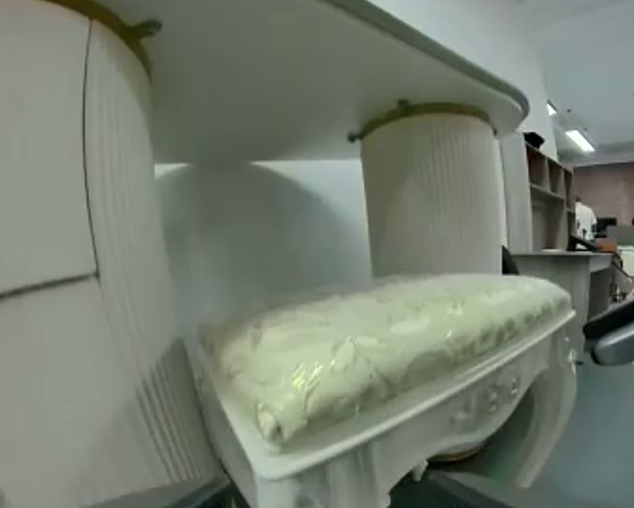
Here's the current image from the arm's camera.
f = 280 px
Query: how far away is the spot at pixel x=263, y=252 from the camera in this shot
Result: 76.0 centimeters
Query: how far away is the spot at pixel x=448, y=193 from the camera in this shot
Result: 48.9 centimeters
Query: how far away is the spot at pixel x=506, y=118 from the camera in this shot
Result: 50.3 centimeters
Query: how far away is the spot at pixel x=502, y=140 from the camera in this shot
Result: 128.8 centimeters
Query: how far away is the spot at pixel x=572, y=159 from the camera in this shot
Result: 443.7 centimeters
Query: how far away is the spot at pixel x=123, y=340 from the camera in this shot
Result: 20.5 centimeters
